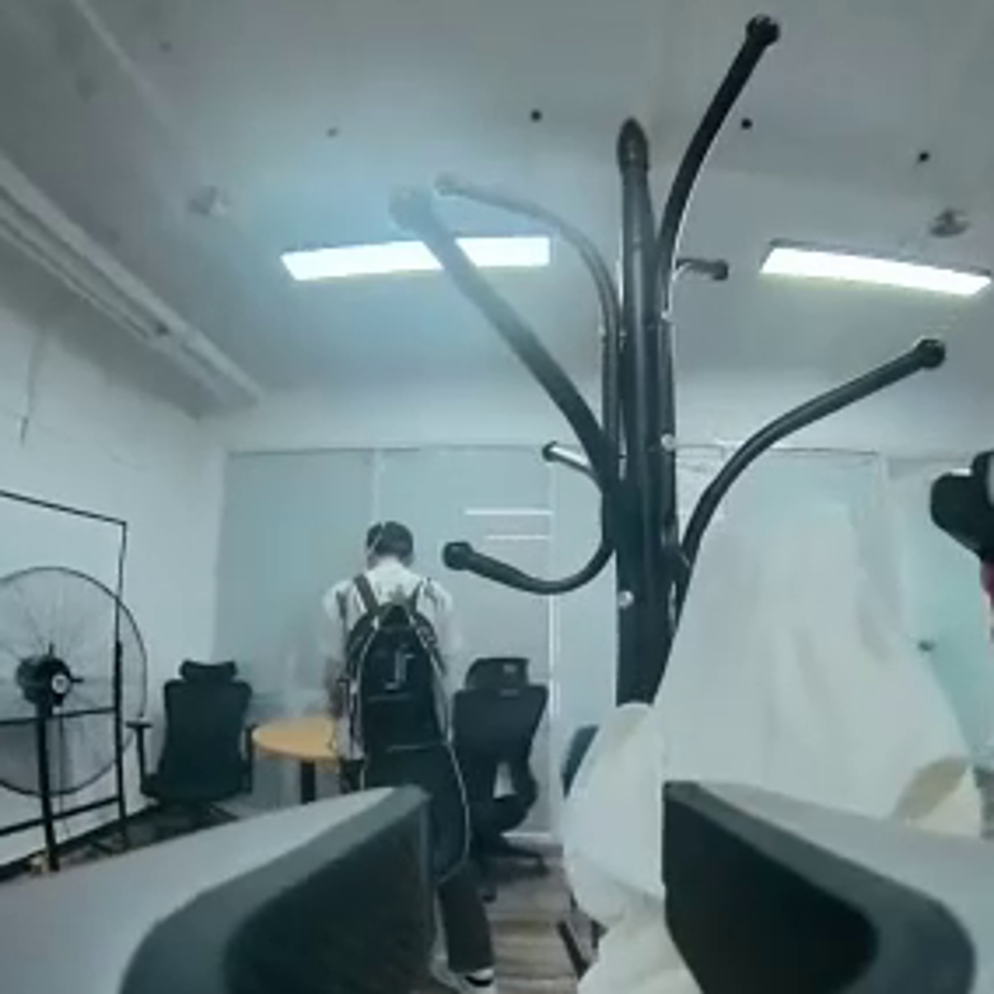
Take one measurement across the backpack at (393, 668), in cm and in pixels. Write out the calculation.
Physical size: about 46.3 cm
Endpoints: (393, 596), (393, 747)
Size in the image = 747 - 596 = 151 px
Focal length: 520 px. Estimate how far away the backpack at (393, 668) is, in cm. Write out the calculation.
Depth = focal length * physical size / size in the image = 520 * 46.3 / 151 = 159.4 cm
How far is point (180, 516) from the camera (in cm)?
287.2
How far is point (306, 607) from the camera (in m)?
2.960
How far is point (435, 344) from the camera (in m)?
3.170
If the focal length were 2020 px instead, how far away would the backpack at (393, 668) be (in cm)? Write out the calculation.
Depth = focal length * physical size / size in the image = 2020 * 46.3 / 151 = 619.4 cm
